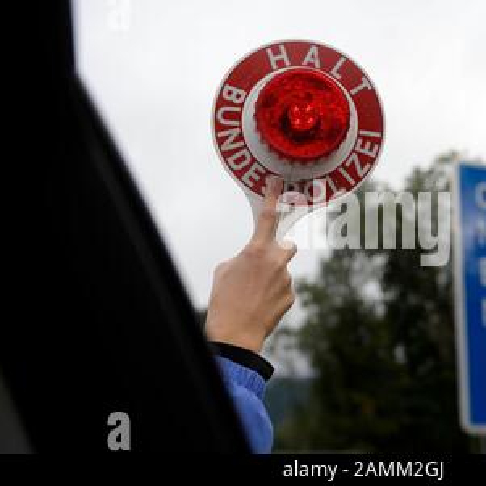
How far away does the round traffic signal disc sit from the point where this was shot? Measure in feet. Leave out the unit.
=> 4.7
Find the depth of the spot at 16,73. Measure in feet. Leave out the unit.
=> 4.4
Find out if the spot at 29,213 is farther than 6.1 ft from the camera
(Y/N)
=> N
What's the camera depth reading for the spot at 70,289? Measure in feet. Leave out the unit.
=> 4.4
